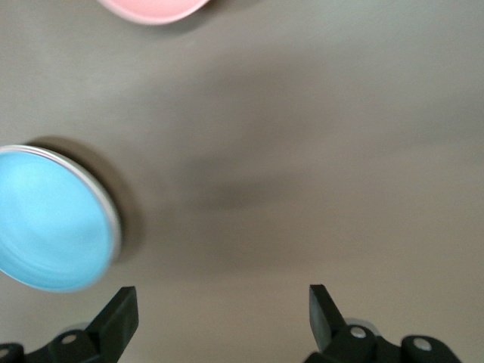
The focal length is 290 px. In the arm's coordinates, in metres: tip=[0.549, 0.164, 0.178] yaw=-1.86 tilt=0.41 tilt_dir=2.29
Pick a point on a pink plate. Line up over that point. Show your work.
Pink plate: pixel (144, 11)
Going straight down, the gripper lands at: (269, 164)
Offset right in the picture ≈ -0.111 m
Offset up in the picture ≈ 0.149 m
Picture right, in the arm's axes = (cos(yaw), sin(yaw)) = (cos(-1.86), sin(-1.86)) = (-0.285, -0.958)
Picture up, in the arm's axes = (-sin(yaw), cos(yaw)) = (0.958, -0.285)
Move = offset right · picture right + offset up · picture up = -0.111 · (-0.285, -0.958) + 0.149 · (0.958, -0.285) = (0.174, 0.064) m
New position = tip + move = (0.549, 0.164) + (0.174, 0.064) = (0.723, 0.228) m
Distance to move = √(0.174² + 0.064²) = 0.185 m
Lined up to begin with (within 0.02 m)? 0.185 ≥ 0.02, so no
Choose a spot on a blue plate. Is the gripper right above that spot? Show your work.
Blue plate: pixel (61, 228)
Going straight down, the gripper lands at: (269, 164)
Offset right in the picture ≈ -0.271 m
Offset up in the picture ≈ -0.098 m
Picture right, in the arm's axes = (cos(yaw), sin(yaw)) = (cos(-1.86), sin(-1.86)) = (-0.285, -0.958)
Picture up, in the arm's axes = (-sin(yaw), cos(yaw)) = (0.958, -0.285)
Move = offset right · picture right + offset up · picture up = -0.271 · (-0.285, -0.958) + (-0.098) · (0.958, -0.285) = (-0.017, 0.288) m
New position = tip + move = (0.549, 0.164) + (-0.017, 0.288) = (0.532, 0.452) m
Distance to move = √((-0.017)² + 0.288²) = 0.289 m
Lined up (within 0.02 m)? 0.289 ≥ 0.02, so no
